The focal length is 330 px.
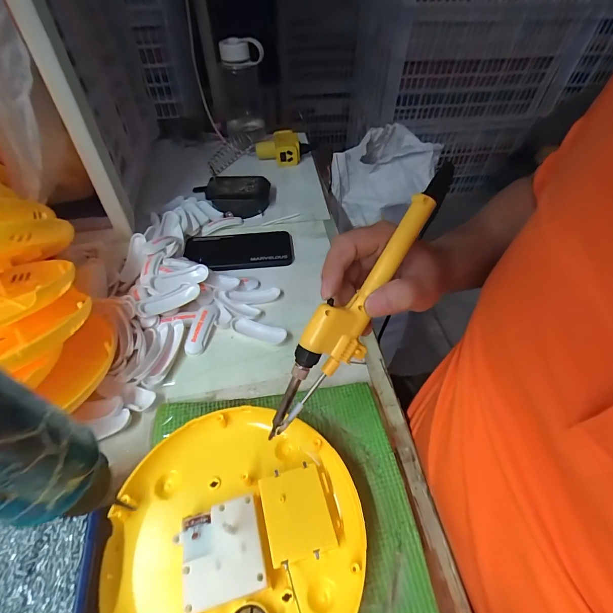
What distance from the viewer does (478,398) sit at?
0.247 meters

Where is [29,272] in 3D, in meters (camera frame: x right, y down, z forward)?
(-0.325, -0.040, 0.385)

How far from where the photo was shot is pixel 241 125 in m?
0.741

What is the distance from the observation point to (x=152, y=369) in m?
0.354

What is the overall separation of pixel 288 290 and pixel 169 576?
31.5 cm

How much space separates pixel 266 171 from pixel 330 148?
1856 mm

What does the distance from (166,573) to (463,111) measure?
1982 mm

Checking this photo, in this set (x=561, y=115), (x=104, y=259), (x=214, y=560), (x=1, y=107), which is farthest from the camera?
(x=561, y=115)

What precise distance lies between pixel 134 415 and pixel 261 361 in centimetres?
13.8

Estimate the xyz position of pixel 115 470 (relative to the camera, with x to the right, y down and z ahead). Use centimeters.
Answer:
(-17.6, 15.2, 30.4)

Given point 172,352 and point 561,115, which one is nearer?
point 172,352

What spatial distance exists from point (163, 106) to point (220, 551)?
1496mm

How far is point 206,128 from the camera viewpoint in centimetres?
77.2

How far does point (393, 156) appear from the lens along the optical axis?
28.21 inches

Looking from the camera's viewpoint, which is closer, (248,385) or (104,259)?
(248,385)

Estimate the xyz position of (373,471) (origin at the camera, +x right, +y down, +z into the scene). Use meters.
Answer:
(0.059, 0.146, 0.290)

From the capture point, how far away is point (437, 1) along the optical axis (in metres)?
1.229

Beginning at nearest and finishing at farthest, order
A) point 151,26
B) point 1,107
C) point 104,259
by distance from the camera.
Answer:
point 1,107
point 104,259
point 151,26

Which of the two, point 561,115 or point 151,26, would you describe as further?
point 561,115

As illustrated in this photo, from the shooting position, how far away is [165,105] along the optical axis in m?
1.276

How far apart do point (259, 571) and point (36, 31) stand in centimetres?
50.3

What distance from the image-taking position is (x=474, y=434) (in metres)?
0.244

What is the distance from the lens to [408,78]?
141.9 cm
